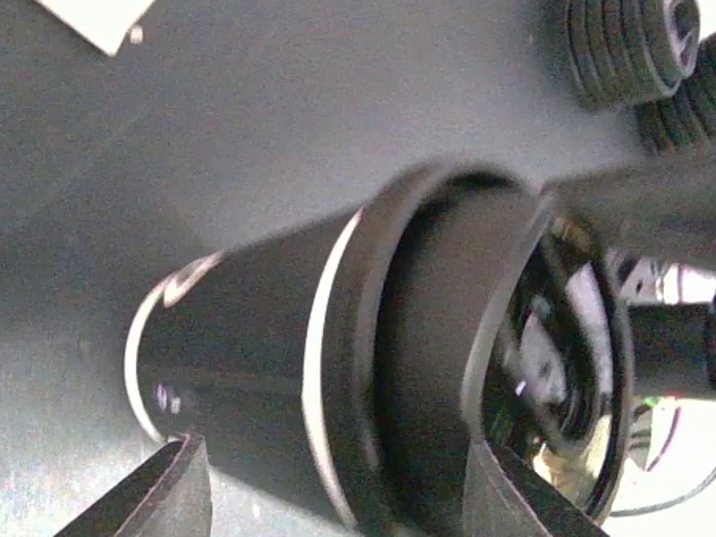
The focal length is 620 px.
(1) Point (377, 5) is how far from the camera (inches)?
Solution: 11.2
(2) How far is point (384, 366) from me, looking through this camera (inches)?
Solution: 4.1
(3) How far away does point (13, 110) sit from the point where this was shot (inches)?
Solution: 6.5
